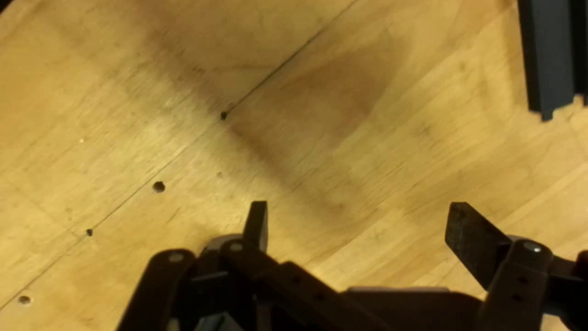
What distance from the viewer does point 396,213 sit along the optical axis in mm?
293

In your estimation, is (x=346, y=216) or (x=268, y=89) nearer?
(x=268, y=89)

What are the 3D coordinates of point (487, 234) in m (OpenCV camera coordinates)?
(0.073, 0.025, 0.128)

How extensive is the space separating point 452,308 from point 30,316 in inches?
14.06

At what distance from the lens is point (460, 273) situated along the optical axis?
31.8 cm

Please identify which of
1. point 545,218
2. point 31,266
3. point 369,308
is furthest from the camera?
point 545,218

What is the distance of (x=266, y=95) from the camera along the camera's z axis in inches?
9.95

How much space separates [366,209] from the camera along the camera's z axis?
0.29 m

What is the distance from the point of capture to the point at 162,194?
272mm

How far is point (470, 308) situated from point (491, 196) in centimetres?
24.1

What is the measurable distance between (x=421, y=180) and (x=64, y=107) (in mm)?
281

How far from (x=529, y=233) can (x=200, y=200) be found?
296 mm

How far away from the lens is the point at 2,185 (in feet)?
0.85

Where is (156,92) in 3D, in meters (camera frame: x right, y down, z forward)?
(-0.102, -0.055, 0.246)

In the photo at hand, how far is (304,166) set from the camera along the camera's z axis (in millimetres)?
273

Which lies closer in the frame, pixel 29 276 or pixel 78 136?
pixel 78 136

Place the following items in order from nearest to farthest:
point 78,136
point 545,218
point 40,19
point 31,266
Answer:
point 40,19, point 78,136, point 31,266, point 545,218

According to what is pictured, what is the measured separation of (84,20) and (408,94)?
23.6 cm

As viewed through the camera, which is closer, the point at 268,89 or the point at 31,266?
the point at 268,89

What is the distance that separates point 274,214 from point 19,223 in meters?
0.20

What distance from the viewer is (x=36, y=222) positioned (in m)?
0.27

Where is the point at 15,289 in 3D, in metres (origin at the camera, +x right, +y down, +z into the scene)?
(-0.238, 0.104, 0.287)

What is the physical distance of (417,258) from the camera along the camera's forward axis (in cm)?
31.0
